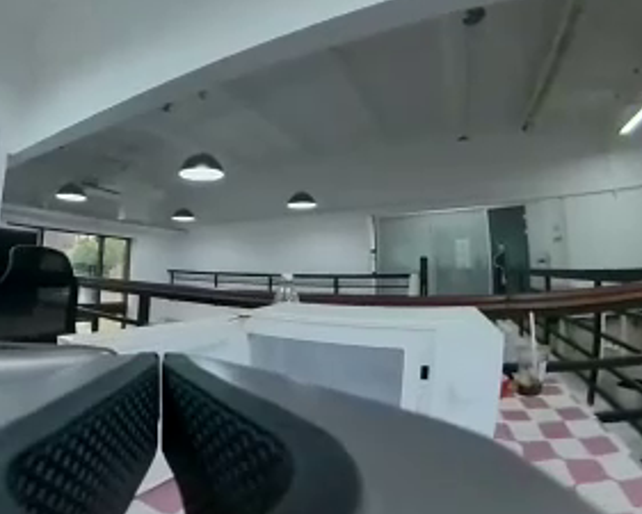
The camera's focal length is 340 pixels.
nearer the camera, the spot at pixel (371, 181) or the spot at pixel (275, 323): spot at pixel (275, 323)
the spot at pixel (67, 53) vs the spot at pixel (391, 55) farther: spot at pixel (391, 55)
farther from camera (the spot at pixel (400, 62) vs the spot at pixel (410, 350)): spot at pixel (400, 62)
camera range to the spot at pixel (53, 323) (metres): 1.17
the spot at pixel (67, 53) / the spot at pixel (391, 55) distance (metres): 3.20
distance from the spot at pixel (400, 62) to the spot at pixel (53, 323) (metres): 3.88
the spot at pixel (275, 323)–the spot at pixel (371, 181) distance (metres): 5.25
